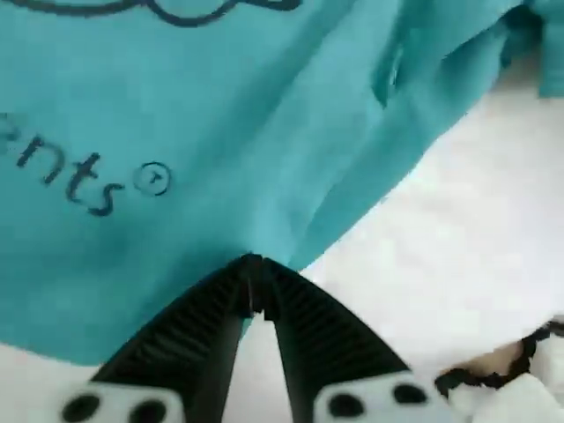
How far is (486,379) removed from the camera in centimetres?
22.5

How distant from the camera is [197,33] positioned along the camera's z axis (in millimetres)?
118

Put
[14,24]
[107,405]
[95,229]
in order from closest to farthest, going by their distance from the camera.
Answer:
[107,405], [14,24], [95,229]

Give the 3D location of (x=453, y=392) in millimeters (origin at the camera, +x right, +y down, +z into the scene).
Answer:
(95, 100, 220)

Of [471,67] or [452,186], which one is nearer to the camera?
[471,67]

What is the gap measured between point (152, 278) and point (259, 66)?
0.084 m

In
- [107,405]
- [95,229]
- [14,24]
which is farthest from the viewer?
[95,229]

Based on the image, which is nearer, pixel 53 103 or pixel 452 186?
pixel 53 103

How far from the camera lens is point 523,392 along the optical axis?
0.210m

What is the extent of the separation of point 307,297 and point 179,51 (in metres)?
0.081

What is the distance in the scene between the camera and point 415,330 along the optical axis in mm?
201

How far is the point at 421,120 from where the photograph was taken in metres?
0.135

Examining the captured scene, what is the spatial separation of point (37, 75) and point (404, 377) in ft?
0.416

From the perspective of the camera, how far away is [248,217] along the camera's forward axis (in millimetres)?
142

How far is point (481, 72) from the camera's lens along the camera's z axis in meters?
0.130

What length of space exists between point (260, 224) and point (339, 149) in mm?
39

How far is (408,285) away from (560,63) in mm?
105

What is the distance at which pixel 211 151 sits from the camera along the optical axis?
13.5cm

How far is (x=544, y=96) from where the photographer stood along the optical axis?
0.466ft

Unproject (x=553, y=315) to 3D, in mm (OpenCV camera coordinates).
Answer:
(141, 54, 206)

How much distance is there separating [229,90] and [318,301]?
0.232 feet

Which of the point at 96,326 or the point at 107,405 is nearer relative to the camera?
the point at 107,405

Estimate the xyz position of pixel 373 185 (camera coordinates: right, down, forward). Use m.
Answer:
(0.033, -0.009, 0.145)
